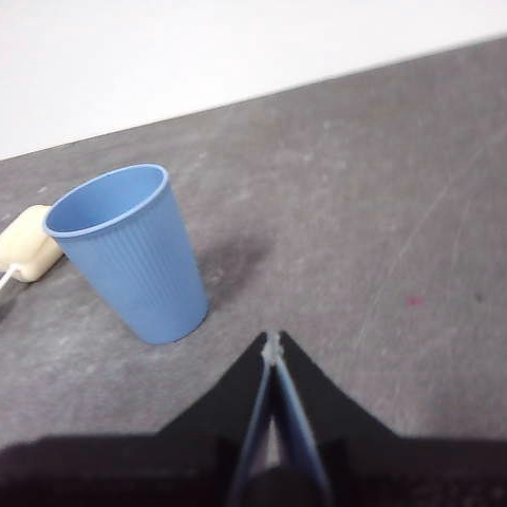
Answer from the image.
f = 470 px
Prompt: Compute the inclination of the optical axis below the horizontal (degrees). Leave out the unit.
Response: 33

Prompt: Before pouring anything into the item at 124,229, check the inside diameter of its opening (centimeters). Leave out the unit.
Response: 7.7

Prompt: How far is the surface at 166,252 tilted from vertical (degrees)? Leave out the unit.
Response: 7

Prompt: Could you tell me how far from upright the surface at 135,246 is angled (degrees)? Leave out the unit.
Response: 6

